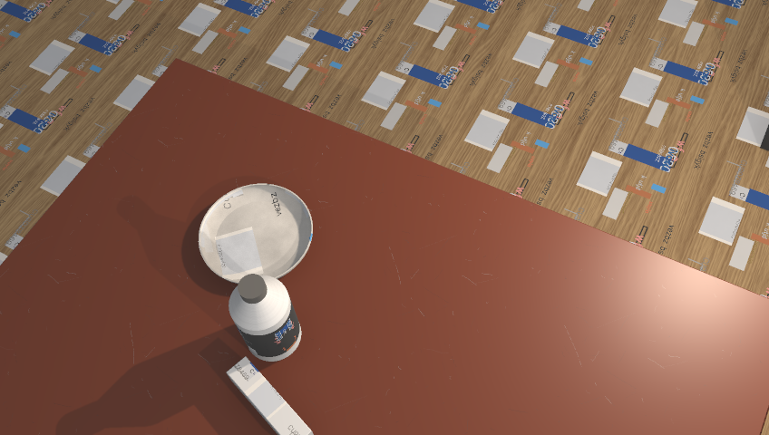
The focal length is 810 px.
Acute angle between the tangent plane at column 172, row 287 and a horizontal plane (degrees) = 0
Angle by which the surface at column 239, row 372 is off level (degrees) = 0
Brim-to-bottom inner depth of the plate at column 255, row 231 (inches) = 0.6
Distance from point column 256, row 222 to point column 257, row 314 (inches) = 8.5
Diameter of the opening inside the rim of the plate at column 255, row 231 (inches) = 5.8
